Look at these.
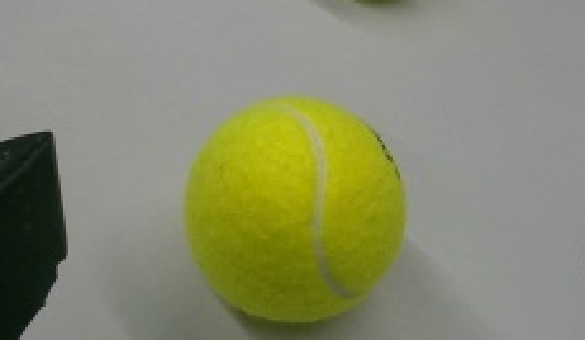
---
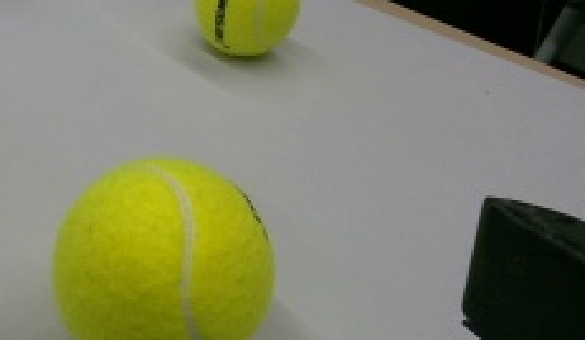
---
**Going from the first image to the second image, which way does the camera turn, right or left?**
right

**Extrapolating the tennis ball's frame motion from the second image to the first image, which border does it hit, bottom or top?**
top

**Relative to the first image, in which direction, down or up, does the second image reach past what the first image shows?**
up

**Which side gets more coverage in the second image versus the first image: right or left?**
right

